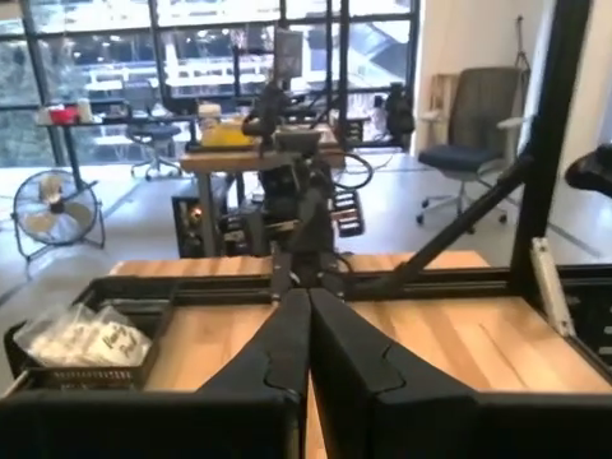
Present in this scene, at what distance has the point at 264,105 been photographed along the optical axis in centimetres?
204.7

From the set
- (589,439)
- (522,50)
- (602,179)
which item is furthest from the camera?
(522,50)

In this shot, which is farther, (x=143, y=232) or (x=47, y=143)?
(x=47, y=143)

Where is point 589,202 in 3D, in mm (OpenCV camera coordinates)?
(2463, -237, 3762)

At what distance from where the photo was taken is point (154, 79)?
13.916 ft

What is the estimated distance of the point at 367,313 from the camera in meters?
0.693

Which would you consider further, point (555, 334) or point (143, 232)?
point (143, 232)

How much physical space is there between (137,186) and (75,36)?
5.426ft

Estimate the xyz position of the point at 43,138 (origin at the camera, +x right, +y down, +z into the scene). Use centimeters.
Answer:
(-299.1, -104.2, 448.4)

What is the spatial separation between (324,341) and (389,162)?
4.875 meters

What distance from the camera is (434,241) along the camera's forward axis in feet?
2.311

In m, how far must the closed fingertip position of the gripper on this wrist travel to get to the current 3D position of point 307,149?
0.465

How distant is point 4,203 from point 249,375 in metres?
4.900

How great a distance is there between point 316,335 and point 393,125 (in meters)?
2.000

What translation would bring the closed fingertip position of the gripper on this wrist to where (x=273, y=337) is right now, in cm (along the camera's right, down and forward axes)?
(-0.8, 0.0, -3.4)

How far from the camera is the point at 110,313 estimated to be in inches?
22.09

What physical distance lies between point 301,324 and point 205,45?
14.887 ft

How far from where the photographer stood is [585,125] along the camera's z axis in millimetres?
4034

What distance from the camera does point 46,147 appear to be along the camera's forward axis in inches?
177.85

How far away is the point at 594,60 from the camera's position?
383.8cm

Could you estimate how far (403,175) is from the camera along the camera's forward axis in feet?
15.070

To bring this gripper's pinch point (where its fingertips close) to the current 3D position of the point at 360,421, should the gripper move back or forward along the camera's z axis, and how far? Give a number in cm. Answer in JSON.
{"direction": "back", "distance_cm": 4.5}

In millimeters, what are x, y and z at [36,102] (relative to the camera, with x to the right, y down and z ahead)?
(-2989, -1408, 4346)

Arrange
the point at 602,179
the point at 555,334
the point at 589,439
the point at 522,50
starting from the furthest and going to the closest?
the point at 522,50 > the point at 602,179 > the point at 555,334 > the point at 589,439

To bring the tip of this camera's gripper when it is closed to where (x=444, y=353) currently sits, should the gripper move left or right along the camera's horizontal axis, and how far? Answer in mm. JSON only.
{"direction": "right", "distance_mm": 192}

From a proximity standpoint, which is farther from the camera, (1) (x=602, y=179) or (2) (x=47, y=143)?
(2) (x=47, y=143)
